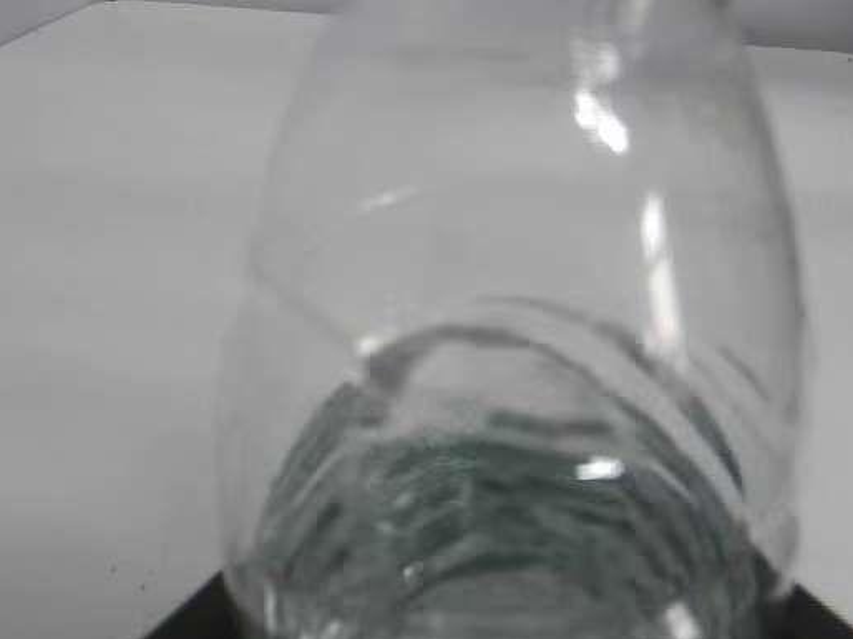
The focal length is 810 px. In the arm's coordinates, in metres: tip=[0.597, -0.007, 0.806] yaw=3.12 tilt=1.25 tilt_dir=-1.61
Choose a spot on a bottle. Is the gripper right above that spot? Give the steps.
Bottle: pixel (515, 369)
Going straight down, the gripper lands: below the picture
Error right in the picture ~ 0.012 m
Error up in the picture ~ 0.142 m
Picture right, in the arm's axes = (cos(yaw), sin(yaw)) = (cos(3.12), sin(3.12)) = (-1.000, 0.022)
Picture up, in the arm's axes = (-sin(yaw), cos(yaw)) = (-0.022, -1.000)
Move = error right * picture right + error up * picture up = 0.012 * (-1.000, 0.022) + 0.142 * (-0.022, -1.000) = (-0.015, -0.142) m
Goal = tip + move = (0.597, -0.007) + (-0.015, -0.142) = (0.582, -0.149) m
Length of the move = sqrt((-0.015)**2 + (-0.142)**2) = 0.143 m
Lined up (within 0.02 m)? 0.143 >= 0.02, so no
